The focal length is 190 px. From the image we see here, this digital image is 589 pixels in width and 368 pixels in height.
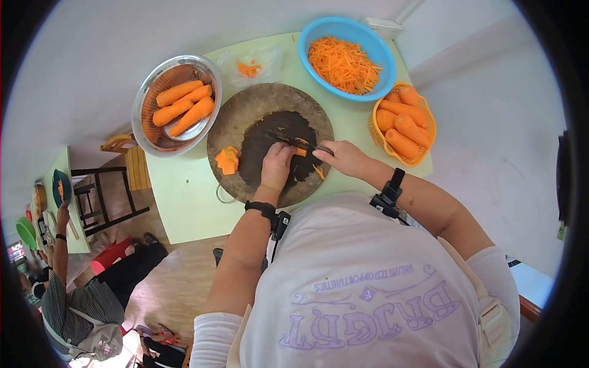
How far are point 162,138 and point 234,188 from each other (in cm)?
28.5

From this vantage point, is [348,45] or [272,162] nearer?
[272,162]

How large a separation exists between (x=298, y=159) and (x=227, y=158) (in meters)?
0.185

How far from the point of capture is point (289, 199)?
0.498m

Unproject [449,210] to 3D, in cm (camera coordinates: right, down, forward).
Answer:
(28.3, 5.5, 22.5)

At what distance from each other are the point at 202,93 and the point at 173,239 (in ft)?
1.557

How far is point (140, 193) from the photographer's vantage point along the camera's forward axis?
132.5cm

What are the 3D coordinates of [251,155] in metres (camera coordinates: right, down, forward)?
(-0.086, -0.060, 0.490)

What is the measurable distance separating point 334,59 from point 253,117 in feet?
0.892

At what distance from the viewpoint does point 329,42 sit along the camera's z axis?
1.493 feet

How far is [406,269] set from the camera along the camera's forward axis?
0.152 metres

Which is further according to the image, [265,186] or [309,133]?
[309,133]

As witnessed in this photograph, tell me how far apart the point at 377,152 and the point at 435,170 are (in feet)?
7.021

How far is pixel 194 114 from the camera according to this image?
466 millimetres

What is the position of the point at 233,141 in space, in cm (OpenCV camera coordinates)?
(-13.7, -9.9, 48.3)

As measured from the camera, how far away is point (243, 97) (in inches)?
18.68

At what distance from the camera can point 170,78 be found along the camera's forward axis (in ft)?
1.477

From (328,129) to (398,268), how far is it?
398 millimetres

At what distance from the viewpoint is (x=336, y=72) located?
0.432m

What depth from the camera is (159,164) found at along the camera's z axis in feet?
1.664
